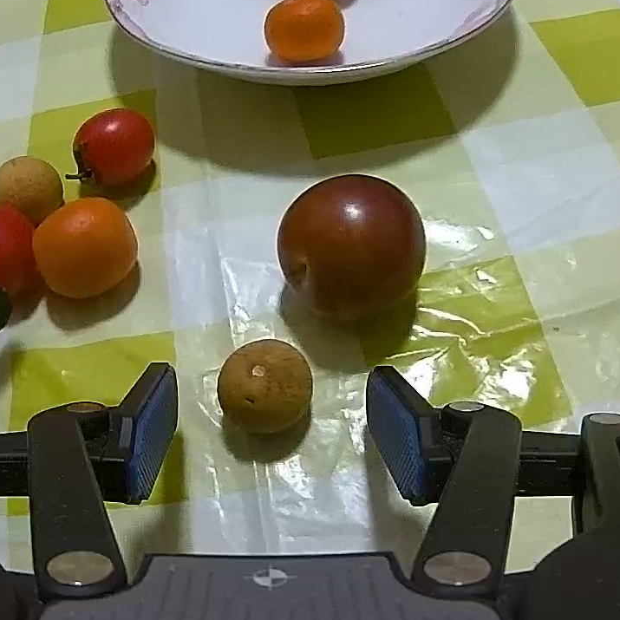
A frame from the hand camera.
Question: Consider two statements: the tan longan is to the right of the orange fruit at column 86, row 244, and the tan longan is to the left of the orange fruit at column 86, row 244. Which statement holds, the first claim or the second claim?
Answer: The first claim

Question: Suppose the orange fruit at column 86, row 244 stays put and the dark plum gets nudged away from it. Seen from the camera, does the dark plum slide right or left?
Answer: Right

